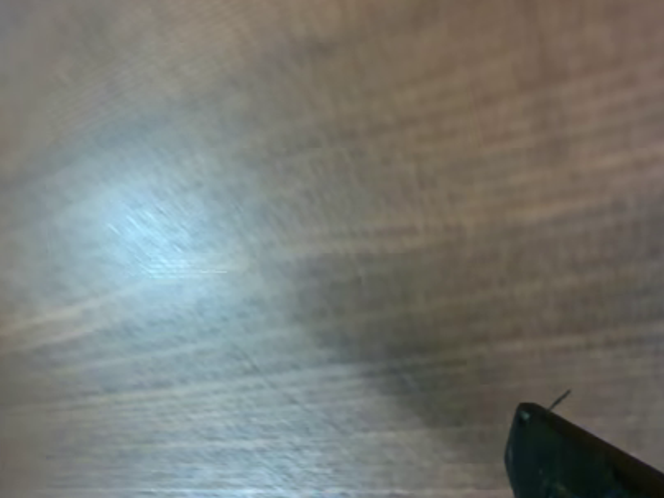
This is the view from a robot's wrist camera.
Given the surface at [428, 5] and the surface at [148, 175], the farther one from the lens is the surface at [148, 175].
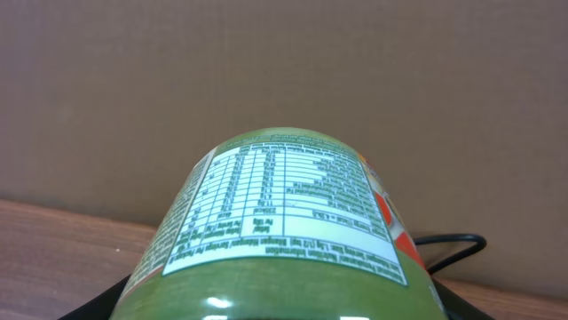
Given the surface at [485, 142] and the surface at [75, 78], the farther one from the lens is the surface at [75, 78].
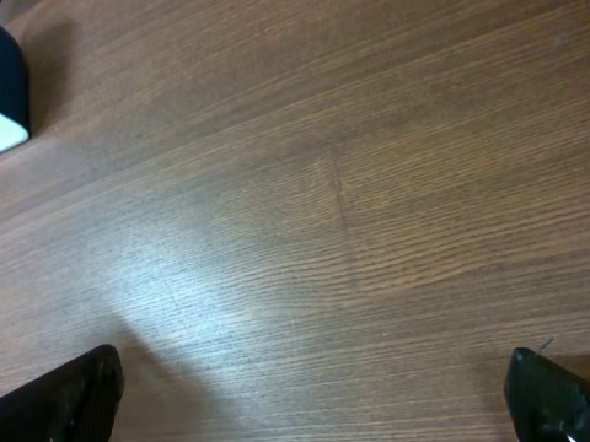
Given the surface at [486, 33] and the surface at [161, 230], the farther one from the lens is the surface at [161, 230].
